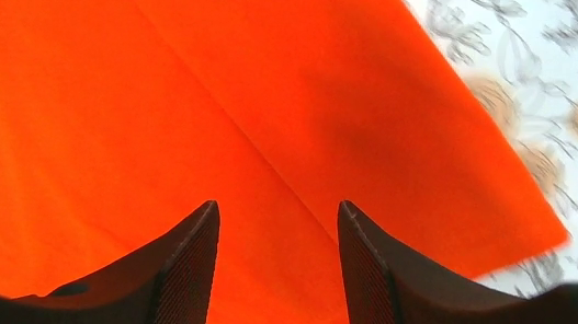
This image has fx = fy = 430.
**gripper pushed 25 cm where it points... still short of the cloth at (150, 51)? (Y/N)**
N

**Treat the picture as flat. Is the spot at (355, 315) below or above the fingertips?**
below

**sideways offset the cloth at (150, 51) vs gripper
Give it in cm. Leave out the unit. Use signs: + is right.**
-7.0

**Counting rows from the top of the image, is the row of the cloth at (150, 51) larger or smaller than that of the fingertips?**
smaller

